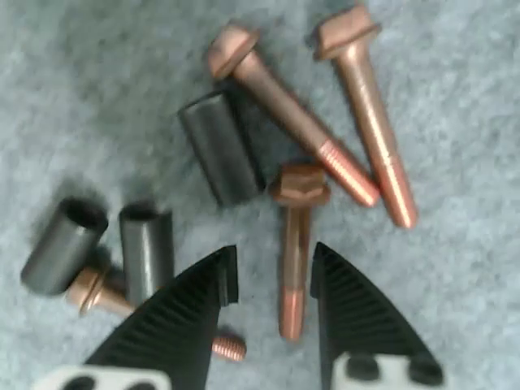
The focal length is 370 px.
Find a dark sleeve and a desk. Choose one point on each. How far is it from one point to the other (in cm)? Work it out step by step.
Dark sleeve: at (223, 146), depth ~ 11.5 cm
Desk: at (455, 97), depth ~ 12.2 cm
Offset across the image ~ 7.8 cm
Depth offset = 12.2 - 11.5 = 0.7 cm
Total distance = sqrt(offset across the image**2 + depth offset**2) = sqrt(7.8**2 + 0.7**2) = 7.8 cm
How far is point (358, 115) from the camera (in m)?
0.116
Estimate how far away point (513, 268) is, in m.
0.145
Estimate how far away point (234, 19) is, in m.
0.115
